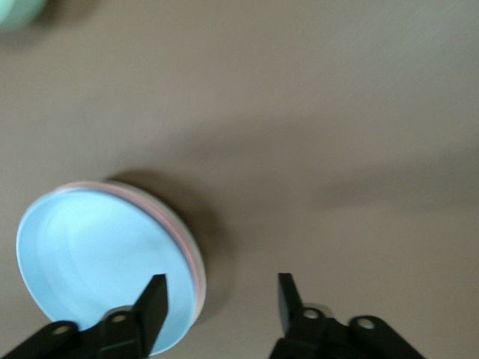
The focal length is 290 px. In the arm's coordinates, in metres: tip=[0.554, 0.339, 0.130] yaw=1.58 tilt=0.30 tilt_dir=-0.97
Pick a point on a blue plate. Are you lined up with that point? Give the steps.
Blue plate: at (96, 261)
Going straight down, the gripper lands at: (260, 208)
Gap right in the picture ≈ -0.170 m
Gap up in the picture ≈ -0.063 m
Picture right, in the arm's axes = (cos(yaw), sin(yaw)) = (cos(1.58), sin(1.58)) = (-0.009, 1.000)
Picture up, in the arm's axes = (-sin(yaw), cos(yaw)) = (-1.000, -0.009)
Move = gap right × picture right + gap up × picture up = -0.170 × (-0.009, 1.000) + (-0.063) × (-1.000, -0.009) = (0.065, -0.169) m
New position = tip + move = (0.554, 0.339) + (0.065, -0.169) = (0.619, 0.170) m
Length of the move = √(0.065² + (-0.169)²) = 0.181 m
Lined up (within 0.02 m)? 0.181 ≥ 0.02, so no
